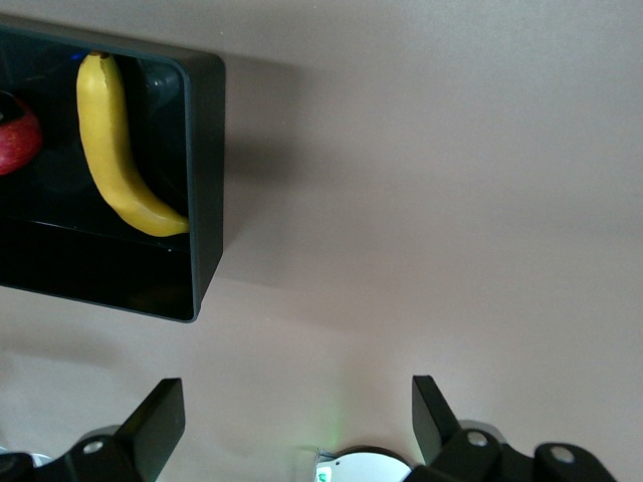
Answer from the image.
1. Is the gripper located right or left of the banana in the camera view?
Right
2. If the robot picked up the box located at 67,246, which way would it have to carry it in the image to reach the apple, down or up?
Up
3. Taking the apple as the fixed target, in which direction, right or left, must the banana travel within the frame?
Left
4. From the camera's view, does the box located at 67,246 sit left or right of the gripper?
Left
